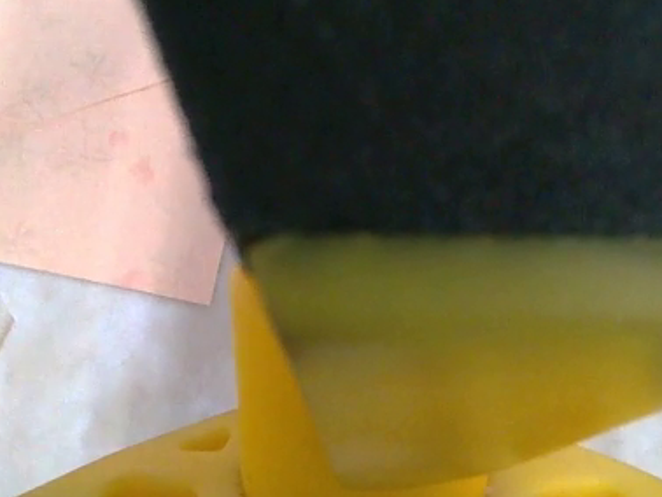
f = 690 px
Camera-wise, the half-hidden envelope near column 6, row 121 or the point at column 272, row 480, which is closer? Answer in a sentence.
Weighing the half-hidden envelope near column 6, row 121 against the point at column 272, row 480 for camera distance, the nearer is the point at column 272, row 480.

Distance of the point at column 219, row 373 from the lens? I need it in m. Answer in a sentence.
The distance between the camera and the point at column 219, row 373 comes out to 0.238 m.

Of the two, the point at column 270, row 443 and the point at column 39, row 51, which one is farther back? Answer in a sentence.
Between the point at column 270, row 443 and the point at column 39, row 51, the one lying at greater depth is the point at column 39, row 51.

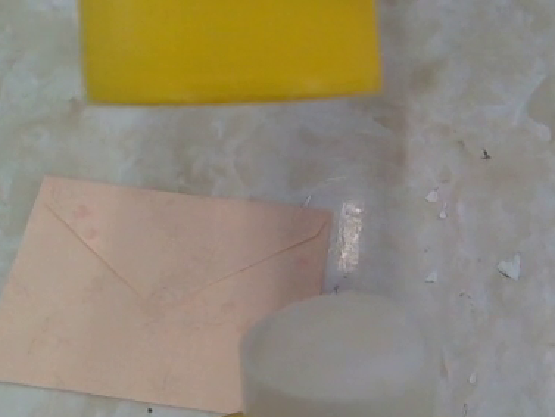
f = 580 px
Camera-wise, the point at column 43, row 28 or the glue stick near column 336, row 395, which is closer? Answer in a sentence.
Weighing the point at column 43, row 28 against the glue stick near column 336, row 395 for camera distance, the nearer is the glue stick near column 336, row 395.

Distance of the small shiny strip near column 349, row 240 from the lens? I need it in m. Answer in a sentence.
The distance between the camera and the small shiny strip near column 349, row 240 comes out to 0.309 m.

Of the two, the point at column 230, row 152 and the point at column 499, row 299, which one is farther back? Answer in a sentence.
Between the point at column 230, row 152 and the point at column 499, row 299, the one lying at greater depth is the point at column 230, row 152.

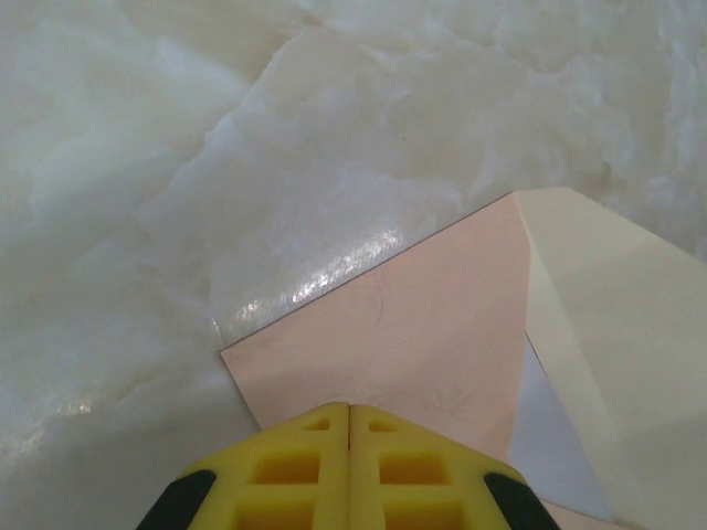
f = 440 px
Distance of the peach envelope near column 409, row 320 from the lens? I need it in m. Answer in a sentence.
The distance between the camera and the peach envelope near column 409, row 320 comes out to 0.134 m.

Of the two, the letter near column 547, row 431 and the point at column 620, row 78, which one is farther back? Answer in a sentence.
Between the letter near column 547, row 431 and the point at column 620, row 78, the one lying at greater depth is the point at column 620, row 78.

